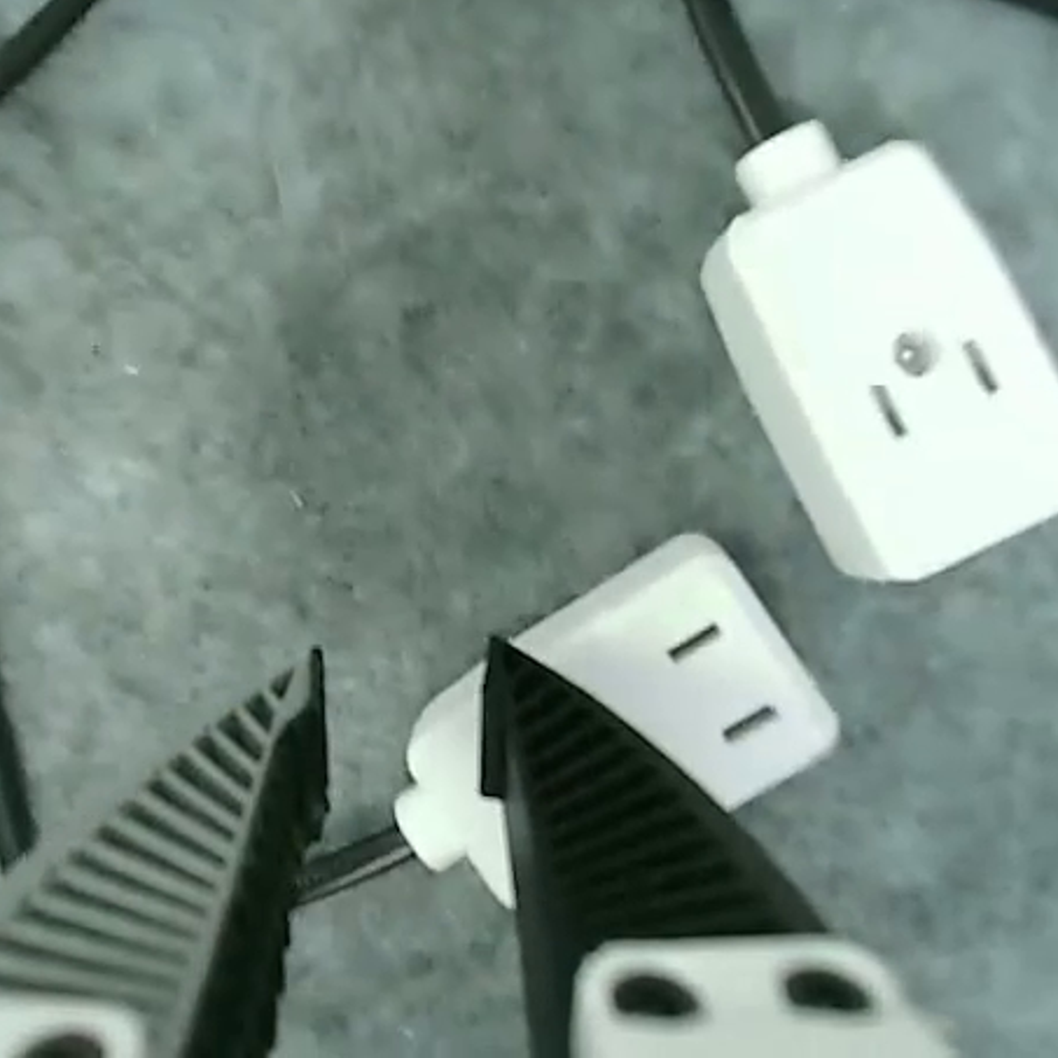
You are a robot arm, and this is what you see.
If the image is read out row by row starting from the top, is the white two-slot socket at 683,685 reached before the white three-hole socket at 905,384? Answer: No.
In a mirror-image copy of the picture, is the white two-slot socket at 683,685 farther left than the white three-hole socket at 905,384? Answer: No.
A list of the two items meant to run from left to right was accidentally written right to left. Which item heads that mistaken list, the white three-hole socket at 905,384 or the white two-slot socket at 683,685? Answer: The white three-hole socket.
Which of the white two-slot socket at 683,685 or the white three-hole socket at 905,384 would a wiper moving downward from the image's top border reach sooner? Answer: The white three-hole socket.
